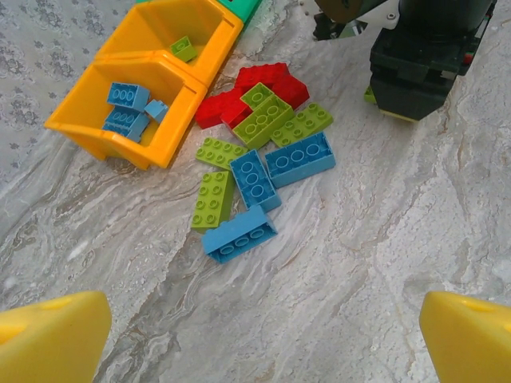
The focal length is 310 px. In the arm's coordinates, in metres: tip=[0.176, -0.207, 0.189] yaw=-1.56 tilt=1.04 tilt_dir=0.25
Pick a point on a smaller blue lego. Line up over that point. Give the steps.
Smaller blue lego: at (156, 109)
Going straight down, the gripper lands at: (352, 352)
Error right in the image ≈ -0.199 m
Error up in the image ≈ 0.284 m
Image right, in the arm's axes = (cos(yaw), sin(yaw)) = (cos(-1.56), sin(-1.56)) = (0.011, -1.000)
Image up, in the arm's axes = (-sin(yaw), cos(yaw)) = (1.000, 0.011)
Move = error right × image right + error up × image up = -0.199 × (0.011, -1.000) + 0.284 × (1.000, 0.011) = (0.282, 0.202) m
New position = tip + move = (0.176, -0.207) + (0.282, 0.202) = (0.458, -0.005) m
Length of the move = √(0.282² + 0.202²) = 0.347 m
Lined up before the move (within 0.02 m)? 0.347 ≥ 0.02, so no
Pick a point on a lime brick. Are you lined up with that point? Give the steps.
Lime brick: at (215, 152)
Going straight down, the gripper lands at: (352, 352)
Error right in the image ≈ -0.122 m
Error up in the image ≈ 0.211 m
Image right, in the arm's axes = (cos(yaw), sin(yaw)) = (cos(-1.56), sin(-1.56)) = (0.011, -1.000)
Image up, in the arm's axes = (-sin(yaw), cos(yaw)) = (1.000, 0.011)
Move = error right × image right + error up × image up = -0.122 × (0.011, -1.000) + 0.211 × (1.000, 0.011) = (0.210, 0.124) m
New position = tip + move = (0.176, -0.207) + (0.210, 0.124) = (0.386, -0.083) m
Length of the move = √(0.210² + 0.124²) = 0.244 m
Lined up (within 0.02 m)? 0.244 ≥ 0.02, so no
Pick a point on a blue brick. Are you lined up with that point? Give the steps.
Blue brick: at (307, 157)
Going straight down, the gripper lands at: (352, 352)
Error right in the image ≈ -0.014 m
Error up in the image ≈ 0.171 m
Image right, in the arm's axes = (cos(yaw), sin(yaw)) = (cos(-1.56), sin(-1.56)) = (0.011, -1.000)
Image up, in the arm's axes = (-sin(yaw), cos(yaw)) = (1.000, 0.011)
Move = error right × image right + error up × image up = -0.014 × (0.011, -1.000) + 0.171 × (1.000, 0.011) = (0.171, 0.016) m
New position = tip + move = (0.176, -0.207) + (0.171, 0.016) = (0.347, -0.191) m
Length of the move = √(0.171² + 0.016²) = 0.172 m
Lined up (within 0.02 m)? 0.172 ≥ 0.02, so no
